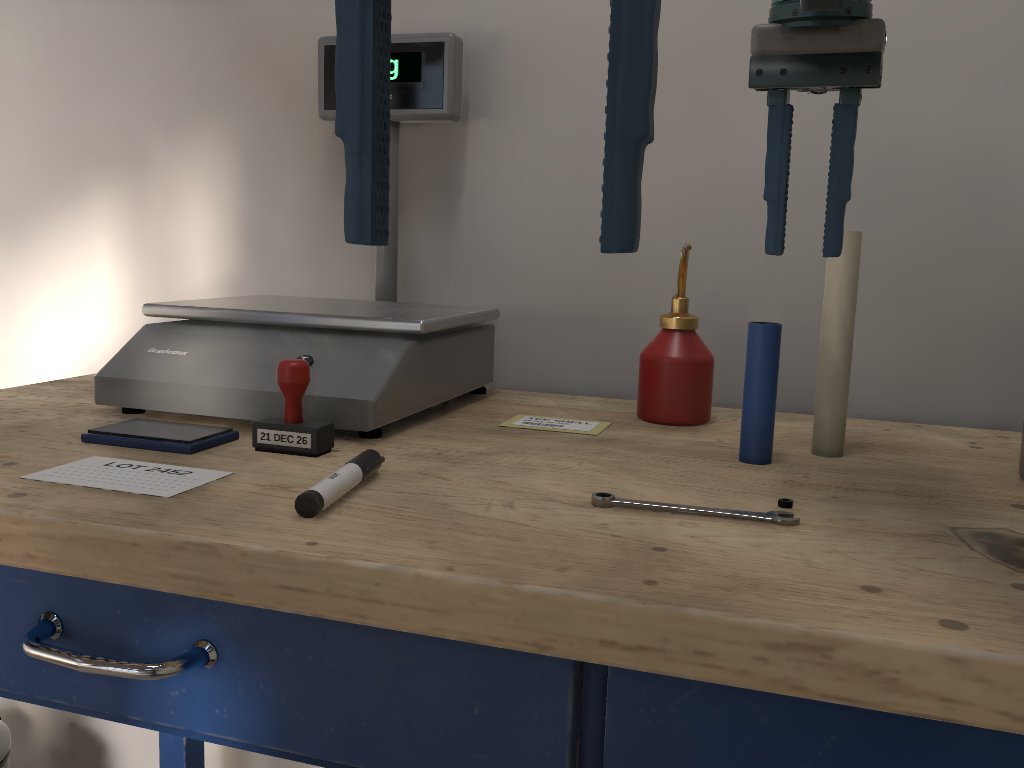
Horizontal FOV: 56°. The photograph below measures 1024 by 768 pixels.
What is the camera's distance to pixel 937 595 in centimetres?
51.4

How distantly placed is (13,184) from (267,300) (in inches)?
23.09

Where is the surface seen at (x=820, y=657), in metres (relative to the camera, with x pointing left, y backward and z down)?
(-0.150, -0.465, 0.133)

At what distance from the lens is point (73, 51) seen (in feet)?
4.43

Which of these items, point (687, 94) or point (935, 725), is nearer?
point (935, 725)

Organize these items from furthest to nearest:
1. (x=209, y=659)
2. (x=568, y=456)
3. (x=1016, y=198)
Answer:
(x=1016, y=198)
(x=568, y=456)
(x=209, y=659)

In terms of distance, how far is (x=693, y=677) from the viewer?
0.49 m

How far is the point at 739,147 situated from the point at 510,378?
0.39 metres

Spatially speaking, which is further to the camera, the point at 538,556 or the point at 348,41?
the point at 538,556

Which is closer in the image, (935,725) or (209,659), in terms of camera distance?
(935,725)

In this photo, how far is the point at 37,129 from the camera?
138.6 centimetres

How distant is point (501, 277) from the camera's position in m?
1.20

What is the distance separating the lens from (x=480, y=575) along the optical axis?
521 mm

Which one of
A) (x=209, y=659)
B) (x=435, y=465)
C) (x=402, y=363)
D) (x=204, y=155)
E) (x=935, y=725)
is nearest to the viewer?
(x=935, y=725)

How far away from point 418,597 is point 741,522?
23.5 centimetres

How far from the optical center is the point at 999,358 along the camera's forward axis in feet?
3.41

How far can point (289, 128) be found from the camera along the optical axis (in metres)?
1.26

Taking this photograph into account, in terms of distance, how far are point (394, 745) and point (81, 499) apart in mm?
265

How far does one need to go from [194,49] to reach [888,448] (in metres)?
1.01

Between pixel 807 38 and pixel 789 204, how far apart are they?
49.5 centimetres

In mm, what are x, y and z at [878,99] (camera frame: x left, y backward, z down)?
(-400, -1044, -311)

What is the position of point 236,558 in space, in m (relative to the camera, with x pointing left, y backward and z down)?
(0.162, -0.561, 0.102)

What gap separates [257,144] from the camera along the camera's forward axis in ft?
4.20
